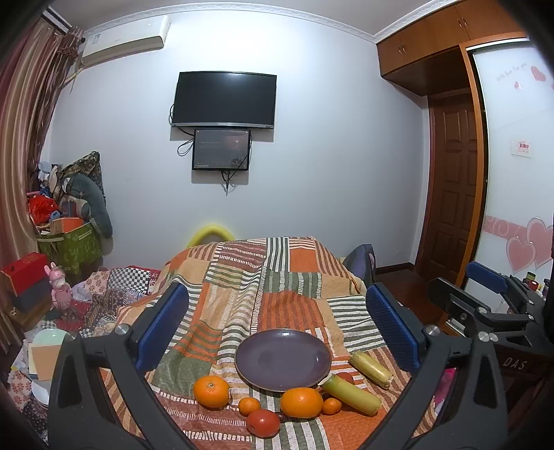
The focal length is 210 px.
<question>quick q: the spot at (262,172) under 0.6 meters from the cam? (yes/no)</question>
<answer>no</answer>
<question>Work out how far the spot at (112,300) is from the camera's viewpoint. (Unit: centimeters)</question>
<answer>69.3 centimeters</answer>
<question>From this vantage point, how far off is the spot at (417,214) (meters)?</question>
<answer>2.035 meters</answer>
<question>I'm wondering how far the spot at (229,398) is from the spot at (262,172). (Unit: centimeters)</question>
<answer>144.0 centimeters</answer>
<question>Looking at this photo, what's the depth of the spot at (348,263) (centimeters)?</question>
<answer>170.7 centimeters</answer>
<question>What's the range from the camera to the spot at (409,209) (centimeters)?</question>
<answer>198.2 centimeters</answer>
